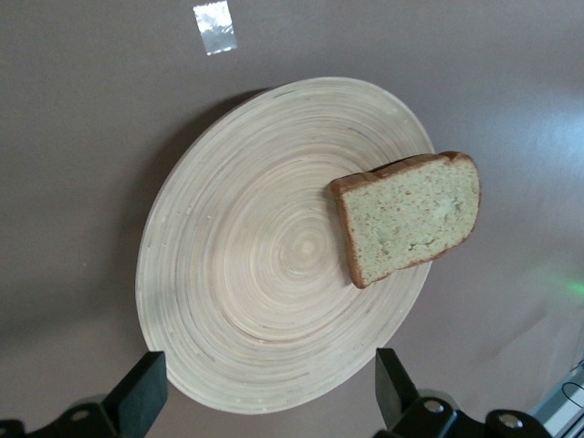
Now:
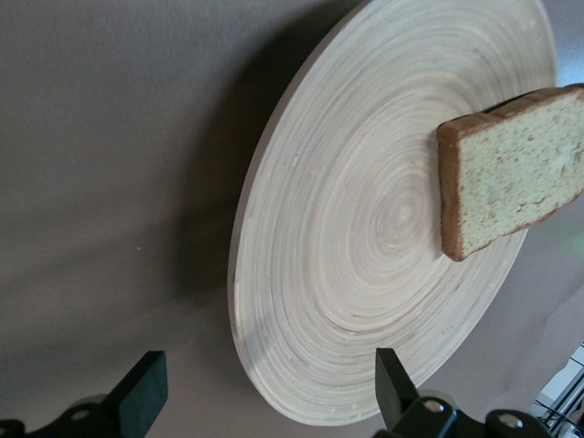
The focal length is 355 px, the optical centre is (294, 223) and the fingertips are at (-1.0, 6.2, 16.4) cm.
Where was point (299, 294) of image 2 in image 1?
[206, 305]
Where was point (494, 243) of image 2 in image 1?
[394, 275]
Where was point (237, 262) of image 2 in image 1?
[139, 276]
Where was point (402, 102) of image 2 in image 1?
[291, 166]
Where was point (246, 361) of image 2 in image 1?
[151, 347]
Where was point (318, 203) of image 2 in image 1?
[219, 238]
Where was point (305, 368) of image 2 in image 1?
[212, 363]
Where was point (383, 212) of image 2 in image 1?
[285, 246]
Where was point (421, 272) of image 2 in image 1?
[331, 296]
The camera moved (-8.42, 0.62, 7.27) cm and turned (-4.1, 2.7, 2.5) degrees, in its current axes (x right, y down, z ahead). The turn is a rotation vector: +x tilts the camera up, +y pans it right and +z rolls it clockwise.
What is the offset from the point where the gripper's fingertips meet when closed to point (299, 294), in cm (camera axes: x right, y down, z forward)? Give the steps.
Same point in image 1: (206, 305)
Lens distortion: small
With the camera's turn undone = (206, 305) rotated by (4.1, -2.7, -2.5) degrees = (193, 284)
Disparity in x = 193 - 299 = -106 px
Pixels from centre = 193 - 294 = -101 px
Depth = (focal length × move right - pixels from centre × move ahead) / disparity = (355 × (-8.42) - (-101) × 7.27) / (-106) = (-2989.1 - (-734.27)) / (-106) = -2254.83 / (-106) = 21.3 cm
Right of the camera = (x - centre x) × depth / focal length = (299 - 294) × 21.3 / 355 = 0.3 cm
Down from the camera = (y - centre y) × depth / focal length = (294 - 223) × 21.3 / 355 = 4.3 cm
From the fingertips = (right, down, depth) - fingertips = (0.3, 4.3, 21.3) - (-1.0, 6.2, 16.4) = (1.3, -1.9, 4.9) cm
Between the fingers? no
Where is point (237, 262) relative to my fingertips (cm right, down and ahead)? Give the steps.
Same point in image 1: (139, 276)
Lens distortion: small
With the camera's turn undone = (139, 276) rotated by (4.1, -2.7, -2.5) degrees = (122, 258)
Disparity in x = 122 - 237 = -115 px
Pixels from centre = 122 - 294 = -172 px
Depth = (focal length × move right - pixels from centre × move ahead) / disparity = (355 × (-8.42) - (-172) × 7.27) / (-115) = (-2989.1 - (-1250.44)) / (-115) = -1738.66 / (-115) = 15.1 cm
Right of the camera = (x - centre x) × depth / focal length = (237 - 294) × 15.1 / 355 = -2.4 cm
Down from the camera = (y - centre y) × depth / focal length = (262 - 223) × 15.1 / 355 = 1.7 cm
From the fingertips = (right, down, depth) - fingertips = (-2.4, 1.7, 15.1) - (-1.0, 6.2, 16.4) = (-1.4, -4.5, -1.3) cm
Between the fingers? no
